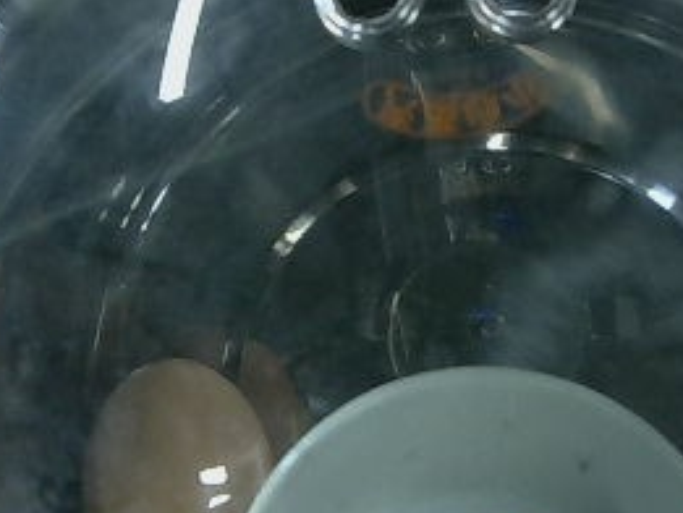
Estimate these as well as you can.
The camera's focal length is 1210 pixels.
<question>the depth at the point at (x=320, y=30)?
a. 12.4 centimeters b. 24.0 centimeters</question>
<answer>b. 24.0 centimeters</answer>
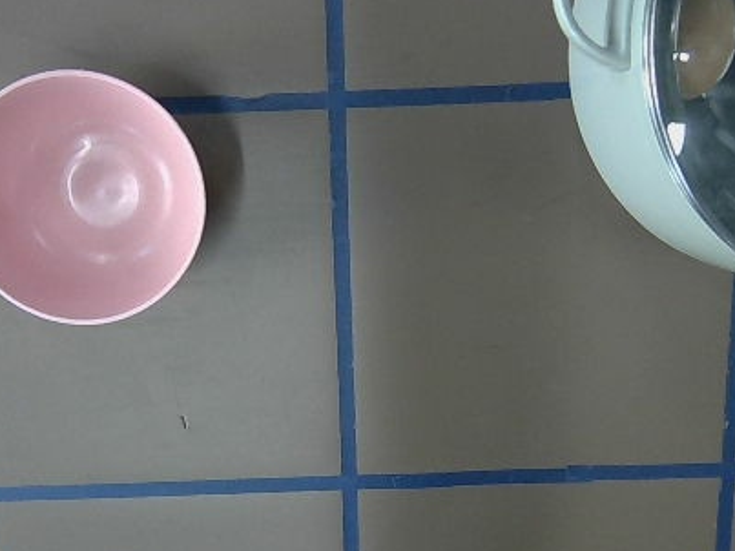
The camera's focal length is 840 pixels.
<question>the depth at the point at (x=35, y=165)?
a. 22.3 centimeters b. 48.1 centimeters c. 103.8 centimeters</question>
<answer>b. 48.1 centimeters</answer>
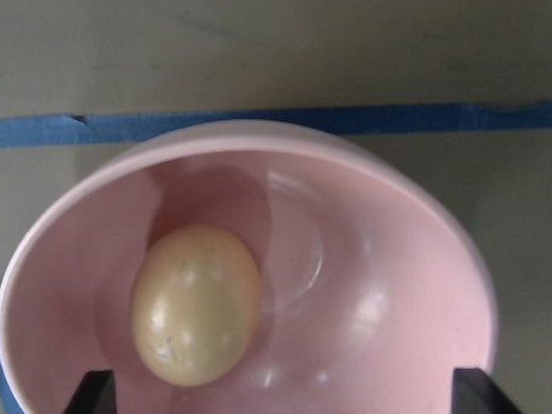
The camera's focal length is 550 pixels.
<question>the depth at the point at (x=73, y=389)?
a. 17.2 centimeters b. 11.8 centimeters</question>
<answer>a. 17.2 centimeters</answer>
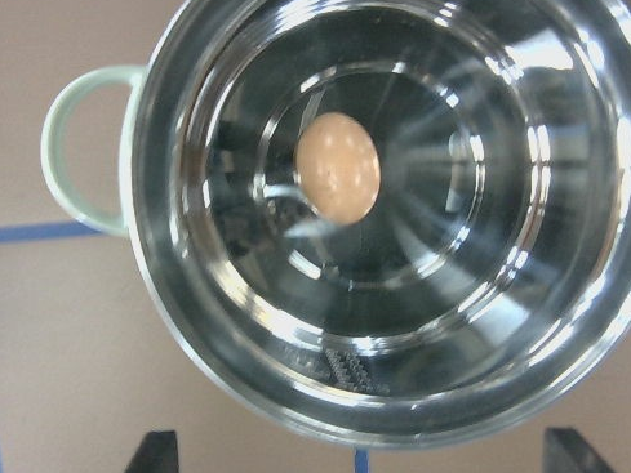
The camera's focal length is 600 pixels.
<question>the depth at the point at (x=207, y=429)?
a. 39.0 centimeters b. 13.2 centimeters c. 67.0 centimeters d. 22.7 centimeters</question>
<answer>a. 39.0 centimeters</answer>
